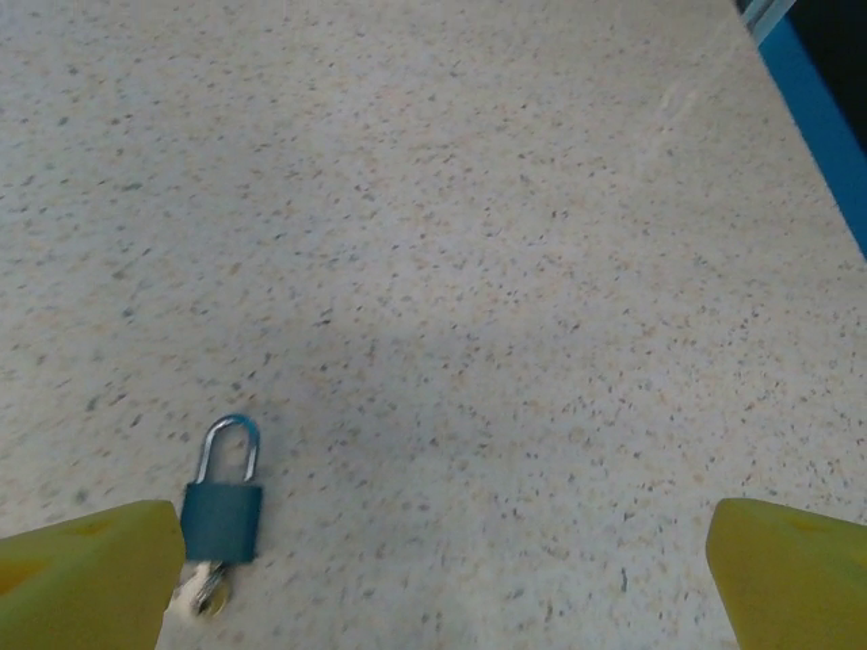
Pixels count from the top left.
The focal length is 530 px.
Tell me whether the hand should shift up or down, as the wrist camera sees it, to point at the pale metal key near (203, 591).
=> Down
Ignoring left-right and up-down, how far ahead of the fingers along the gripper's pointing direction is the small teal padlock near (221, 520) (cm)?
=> 5.7 centimetres
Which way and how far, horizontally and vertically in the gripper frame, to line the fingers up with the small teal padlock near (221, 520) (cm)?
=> Left 7.1 centimetres, down 5.9 centimetres
